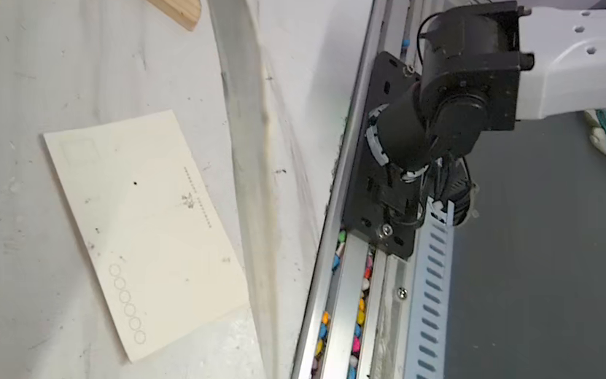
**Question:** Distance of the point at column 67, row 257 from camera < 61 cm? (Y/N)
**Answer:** Y

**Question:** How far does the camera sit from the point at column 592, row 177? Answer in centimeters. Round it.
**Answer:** 66 cm

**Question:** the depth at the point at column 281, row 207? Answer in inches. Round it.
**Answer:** 15 in

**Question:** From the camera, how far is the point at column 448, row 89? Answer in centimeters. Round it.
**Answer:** 36 cm

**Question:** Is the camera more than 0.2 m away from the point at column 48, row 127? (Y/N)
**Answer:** Y

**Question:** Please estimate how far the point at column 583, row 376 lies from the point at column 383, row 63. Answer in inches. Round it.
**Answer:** 14 in

